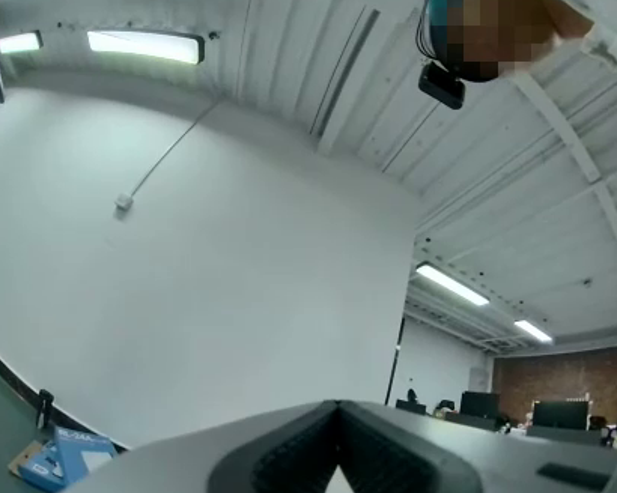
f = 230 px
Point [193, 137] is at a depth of 1.55 m.
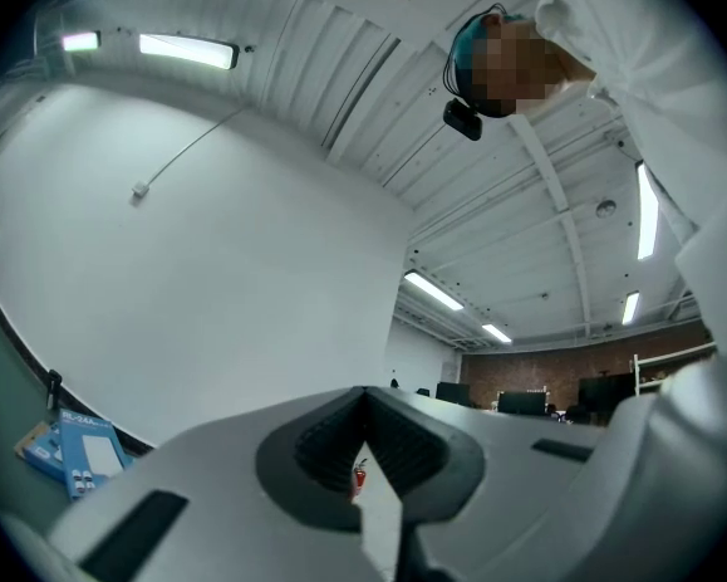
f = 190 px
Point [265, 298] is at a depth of 0.98 m.
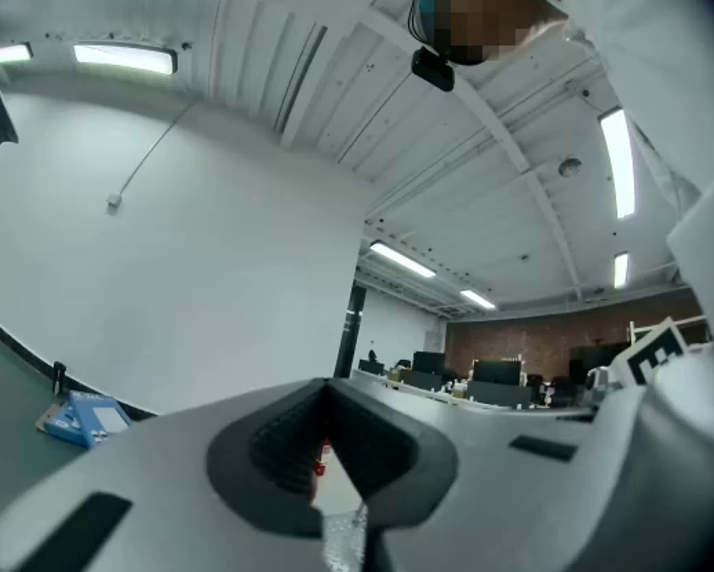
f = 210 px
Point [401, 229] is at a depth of 2.89 m.
